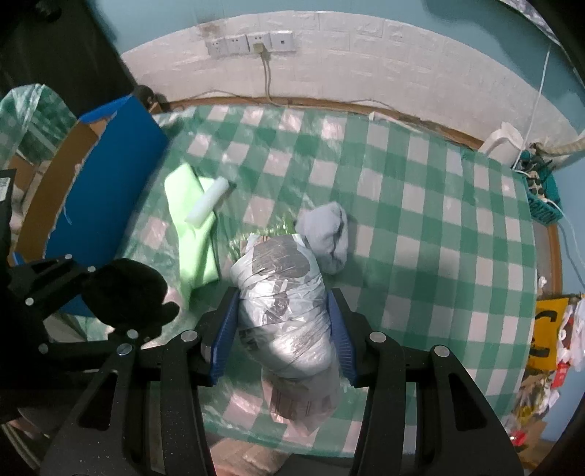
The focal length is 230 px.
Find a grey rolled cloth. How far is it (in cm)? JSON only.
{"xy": [327, 234], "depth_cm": 19.4}
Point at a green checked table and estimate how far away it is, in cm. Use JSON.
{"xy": [421, 220], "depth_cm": 23.2}
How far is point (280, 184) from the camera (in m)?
0.264
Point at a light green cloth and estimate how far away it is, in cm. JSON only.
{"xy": [190, 231], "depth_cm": 24.2}
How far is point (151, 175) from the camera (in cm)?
28.8
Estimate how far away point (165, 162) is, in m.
0.277
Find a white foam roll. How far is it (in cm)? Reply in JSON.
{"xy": [208, 201], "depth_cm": 25.1}
